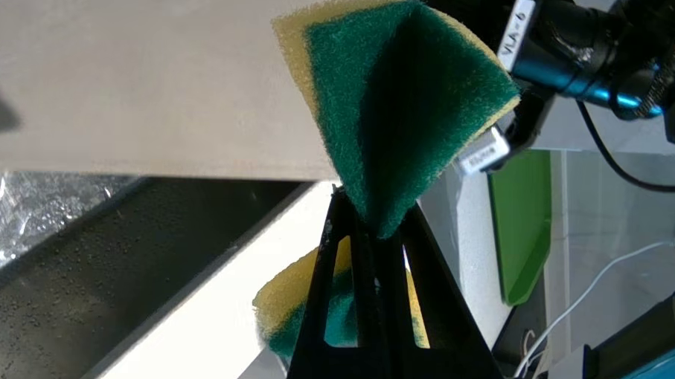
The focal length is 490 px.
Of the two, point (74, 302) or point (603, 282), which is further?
point (603, 282)

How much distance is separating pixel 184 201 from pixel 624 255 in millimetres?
947

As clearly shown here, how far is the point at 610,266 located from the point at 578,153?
278 millimetres

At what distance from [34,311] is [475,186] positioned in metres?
0.587

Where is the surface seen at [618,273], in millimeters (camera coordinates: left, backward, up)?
(-615, -1058, -184)

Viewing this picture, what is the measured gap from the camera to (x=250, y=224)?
0.424 meters

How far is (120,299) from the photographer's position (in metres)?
0.379

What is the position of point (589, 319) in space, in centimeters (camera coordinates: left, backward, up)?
(-60.6, -115.2, -31.4)

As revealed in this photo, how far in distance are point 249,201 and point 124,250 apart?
0.121 metres

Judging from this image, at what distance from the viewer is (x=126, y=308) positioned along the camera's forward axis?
367 mm

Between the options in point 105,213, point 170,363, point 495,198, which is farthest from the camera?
point 495,198

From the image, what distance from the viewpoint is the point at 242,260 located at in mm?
407

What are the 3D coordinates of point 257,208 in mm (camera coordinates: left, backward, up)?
(73, -448, -18)

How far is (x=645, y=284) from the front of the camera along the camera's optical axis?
1.032m

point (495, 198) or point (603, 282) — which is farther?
point (603, 282)

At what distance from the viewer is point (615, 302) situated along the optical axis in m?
1.093

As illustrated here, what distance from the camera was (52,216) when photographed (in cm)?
46.0

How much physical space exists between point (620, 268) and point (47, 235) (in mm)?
1077

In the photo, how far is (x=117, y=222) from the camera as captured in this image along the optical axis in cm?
47.6

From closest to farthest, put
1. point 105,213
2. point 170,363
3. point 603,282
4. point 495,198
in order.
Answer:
point 170,363
point 105,213
point 495,198
point 603,282

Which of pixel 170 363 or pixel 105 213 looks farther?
pixel 105 213

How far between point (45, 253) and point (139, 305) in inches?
5.89

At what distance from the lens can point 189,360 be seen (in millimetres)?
364
